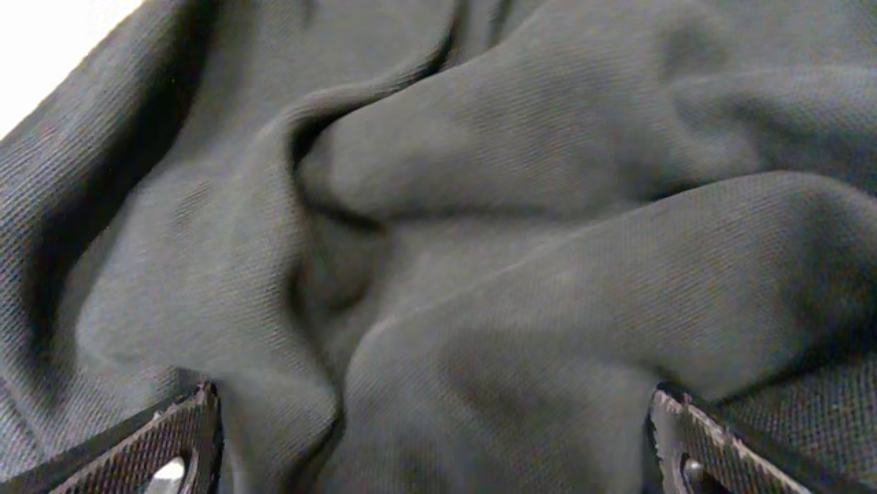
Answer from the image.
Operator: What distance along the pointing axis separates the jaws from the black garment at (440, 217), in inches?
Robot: Approx. 1.2 inches.
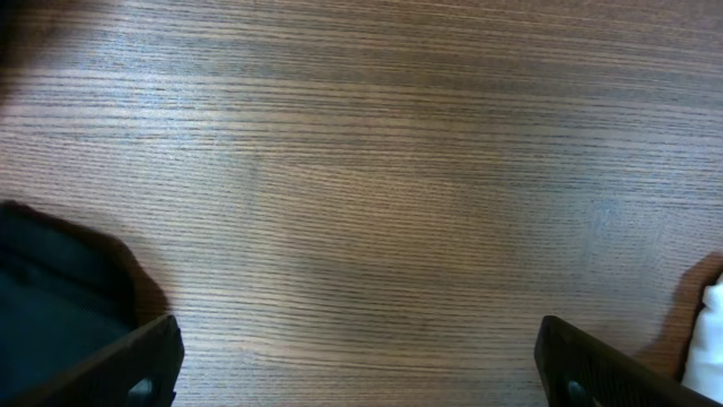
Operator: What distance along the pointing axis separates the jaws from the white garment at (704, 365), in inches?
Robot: Approx. 2.6 inches.
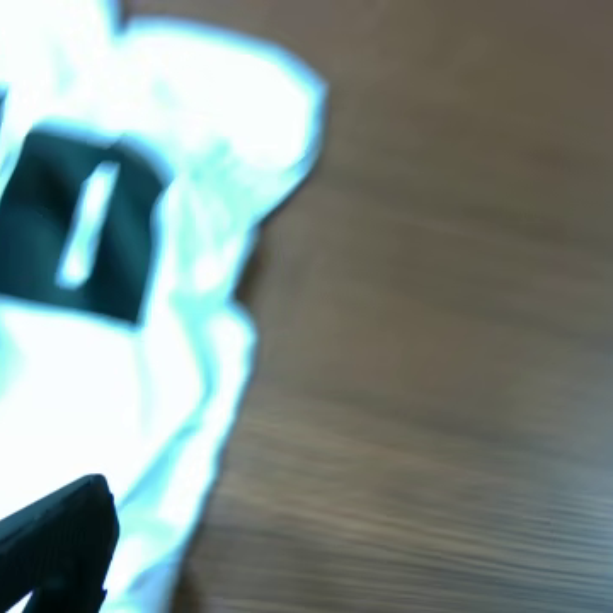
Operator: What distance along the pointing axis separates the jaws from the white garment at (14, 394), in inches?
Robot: Approx. 2.6 inches.
